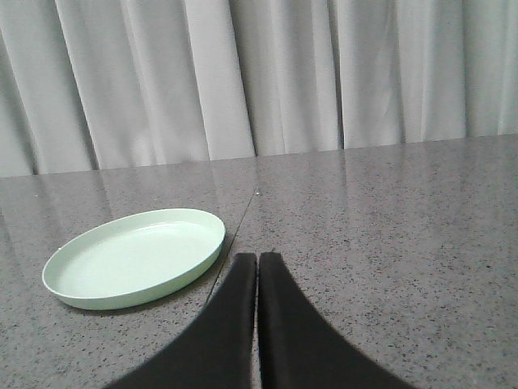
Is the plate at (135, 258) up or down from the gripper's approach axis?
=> The gripper should go down.
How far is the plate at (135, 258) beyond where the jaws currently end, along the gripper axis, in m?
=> The plate at (135, 258) is 0.279 meters ahead.
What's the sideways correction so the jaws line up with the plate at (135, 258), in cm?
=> About 13.1 centimeters to the left, I think.
